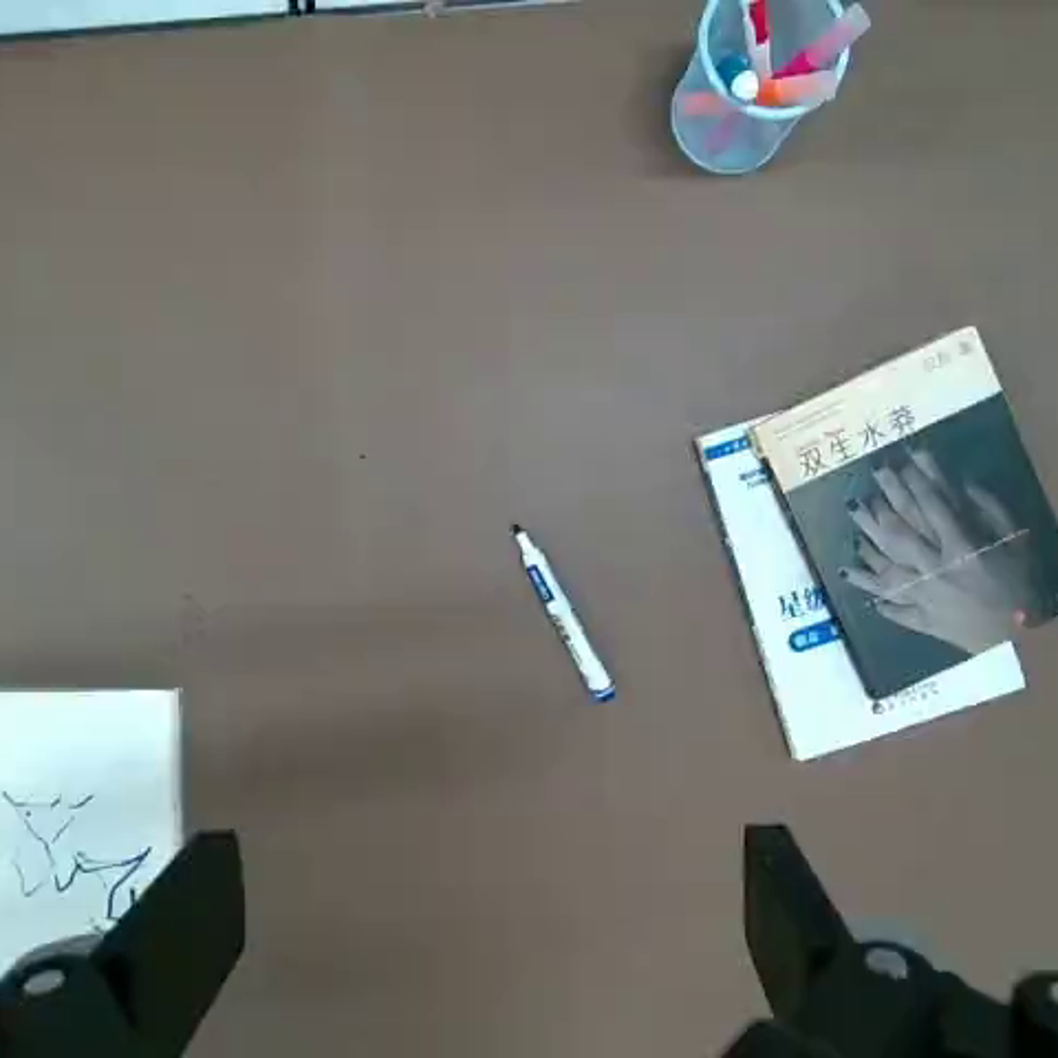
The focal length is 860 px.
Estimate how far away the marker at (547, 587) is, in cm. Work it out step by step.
Physical span ≈ 13.8 cm
Edge pixels: (513, 524), (607, 699)
Span in the image = sqrt((607 - 513)^2 + (699 - 524)^2) = 199 px
Distance = focal length * physical span / span in the image = 860 * 13.8 / 199 = 59.6 cm
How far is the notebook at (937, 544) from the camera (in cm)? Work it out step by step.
Physical span ≈ 21.0 cm
Edge pixels: (861, 376), (985, 649)
Span in the image = sqrt((985 - 861)^2 + (649 - 376)^2) = 300 px
Distance = focal length * physical span / span in the image = 860 * 21.0 / 300 = 60.2 cm
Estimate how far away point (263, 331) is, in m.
0.588
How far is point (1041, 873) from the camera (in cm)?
61.7
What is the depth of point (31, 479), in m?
0.585
